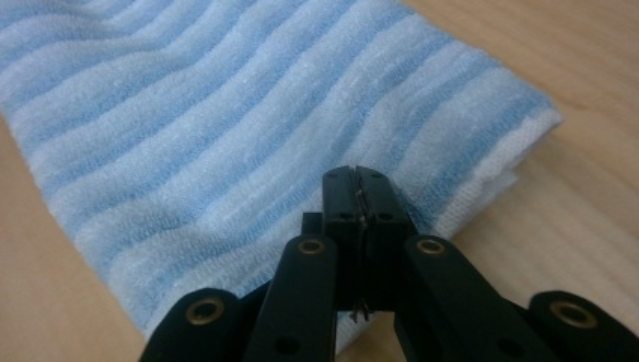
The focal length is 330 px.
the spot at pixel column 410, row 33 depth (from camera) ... 134 mm.
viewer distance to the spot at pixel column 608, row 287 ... 102 mm.
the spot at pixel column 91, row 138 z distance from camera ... 127 mm.
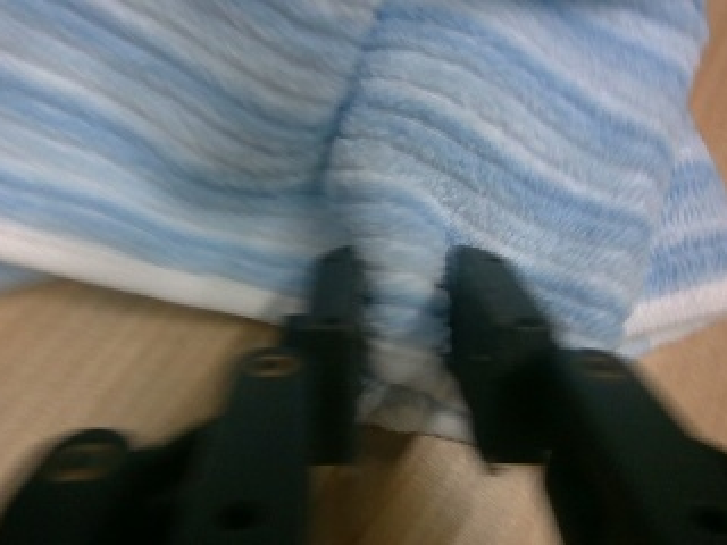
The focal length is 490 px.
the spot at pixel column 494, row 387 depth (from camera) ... 76 mm.
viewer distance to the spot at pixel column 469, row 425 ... 82 mm.
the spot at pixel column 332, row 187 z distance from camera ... 101 mm.
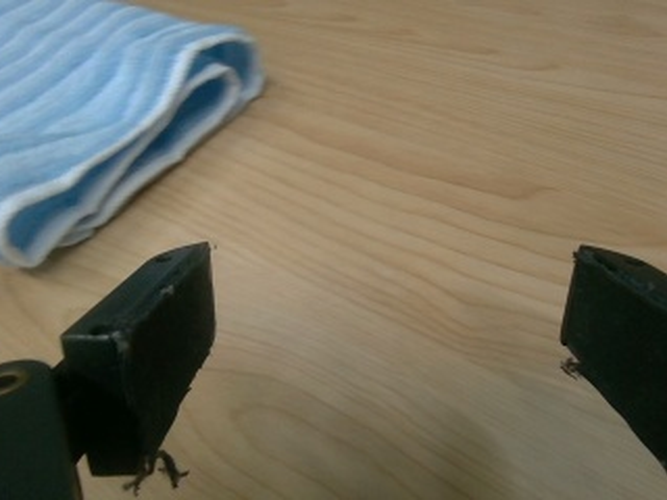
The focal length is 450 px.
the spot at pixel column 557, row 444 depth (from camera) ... 118 mm.
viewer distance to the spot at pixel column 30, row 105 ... 201 mm.
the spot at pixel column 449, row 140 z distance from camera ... 198 mm.
